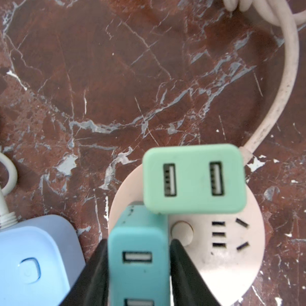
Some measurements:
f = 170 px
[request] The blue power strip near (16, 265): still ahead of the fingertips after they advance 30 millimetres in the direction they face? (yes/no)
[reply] no
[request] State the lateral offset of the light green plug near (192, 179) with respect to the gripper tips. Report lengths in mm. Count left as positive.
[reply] -21
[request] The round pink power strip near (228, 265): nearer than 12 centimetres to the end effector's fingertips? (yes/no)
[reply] yes
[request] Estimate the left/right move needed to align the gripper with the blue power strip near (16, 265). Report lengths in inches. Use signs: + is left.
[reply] 3.6
